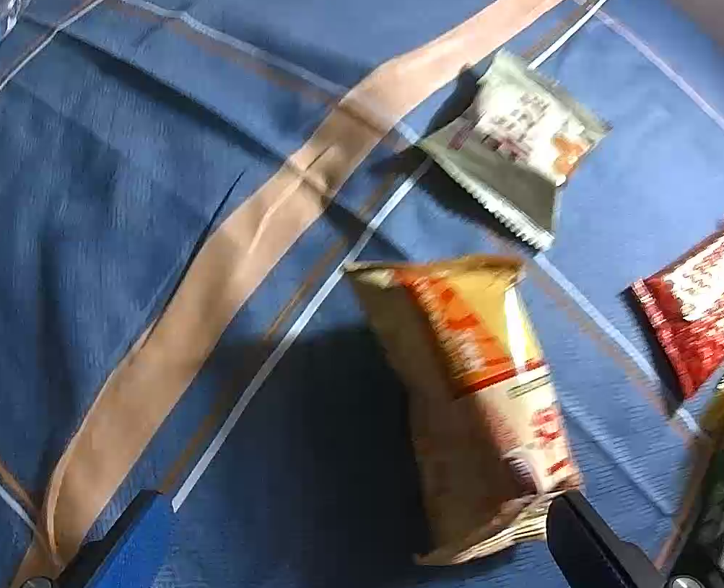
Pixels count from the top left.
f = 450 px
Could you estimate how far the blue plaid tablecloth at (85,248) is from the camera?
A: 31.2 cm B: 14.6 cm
B
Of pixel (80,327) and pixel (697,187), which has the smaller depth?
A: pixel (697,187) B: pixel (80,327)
B
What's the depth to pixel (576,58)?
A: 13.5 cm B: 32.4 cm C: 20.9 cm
C
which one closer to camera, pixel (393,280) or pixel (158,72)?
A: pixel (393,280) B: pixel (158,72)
A
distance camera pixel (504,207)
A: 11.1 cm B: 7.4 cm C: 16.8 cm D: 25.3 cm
C
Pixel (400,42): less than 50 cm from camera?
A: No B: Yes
B
